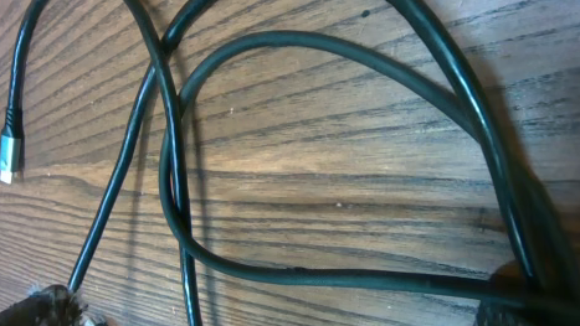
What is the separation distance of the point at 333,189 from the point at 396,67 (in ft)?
0.12

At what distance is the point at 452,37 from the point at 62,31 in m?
0.17

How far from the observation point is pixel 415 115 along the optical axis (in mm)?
100

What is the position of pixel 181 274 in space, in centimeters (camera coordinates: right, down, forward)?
(-4.2, 4.3, 15.6)

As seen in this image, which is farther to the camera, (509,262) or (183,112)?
(183,112)

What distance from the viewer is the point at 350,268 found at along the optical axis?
11.7cm

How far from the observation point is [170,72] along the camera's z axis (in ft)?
0.45

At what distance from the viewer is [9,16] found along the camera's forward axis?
20.5 centimetres

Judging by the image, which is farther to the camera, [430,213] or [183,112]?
[183,112]

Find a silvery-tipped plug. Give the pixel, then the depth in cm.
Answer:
[8, 144], 21.4 cm

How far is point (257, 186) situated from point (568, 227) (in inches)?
3.28

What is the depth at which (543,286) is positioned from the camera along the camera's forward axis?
86mm

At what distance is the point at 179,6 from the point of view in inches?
5.40

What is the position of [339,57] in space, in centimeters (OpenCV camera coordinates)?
(1.3, -2.8, 10.8)

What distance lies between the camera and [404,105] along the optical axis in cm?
10.1

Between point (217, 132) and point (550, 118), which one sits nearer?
point (550, 118)

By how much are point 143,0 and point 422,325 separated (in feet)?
0.47

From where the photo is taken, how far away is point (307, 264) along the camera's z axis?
0.13 metres
